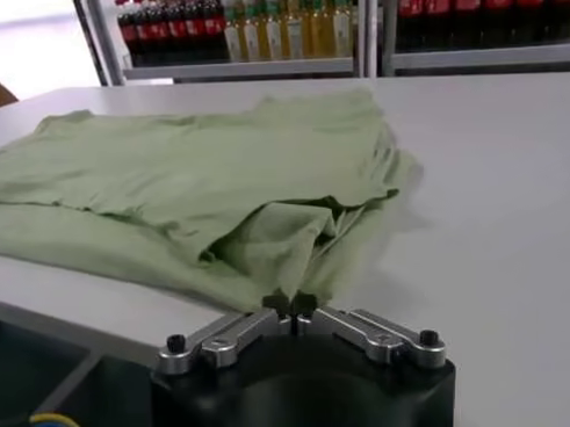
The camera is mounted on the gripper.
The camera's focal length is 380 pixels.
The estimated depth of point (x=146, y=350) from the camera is 21.6 centimeters.
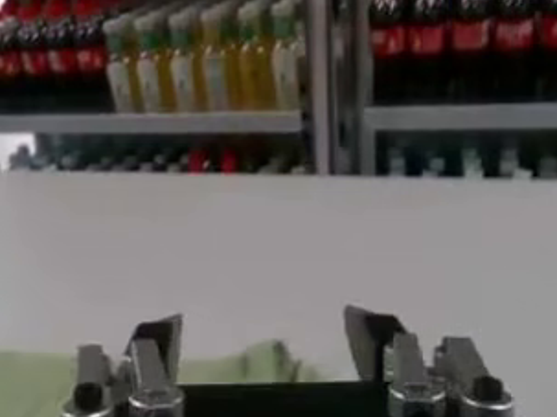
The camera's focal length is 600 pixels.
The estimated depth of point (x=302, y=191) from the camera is 59.4 centimeters.
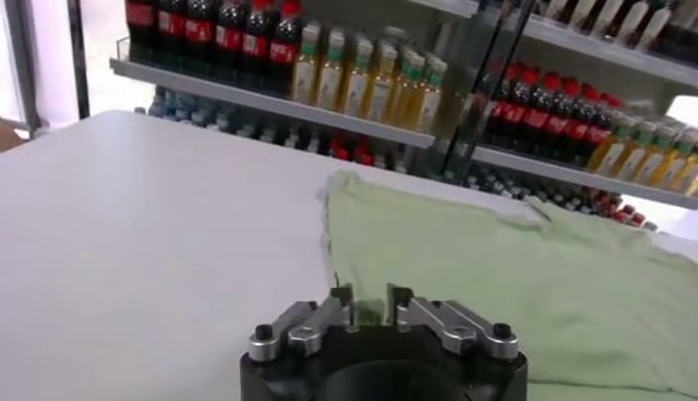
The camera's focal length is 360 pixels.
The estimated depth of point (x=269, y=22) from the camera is 89.9 centimeters.
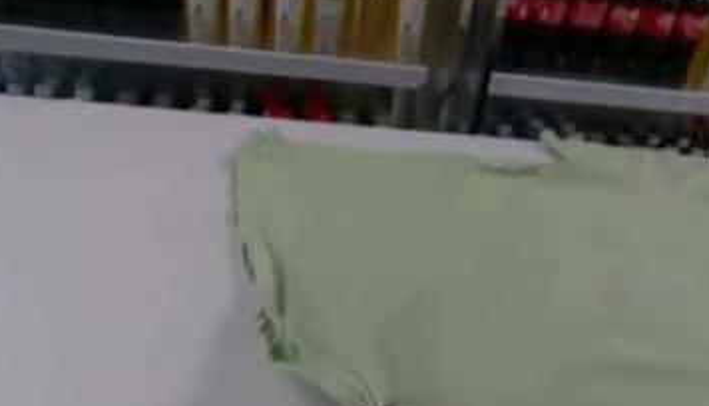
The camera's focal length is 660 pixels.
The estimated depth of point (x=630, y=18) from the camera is 122.6 centimeters.
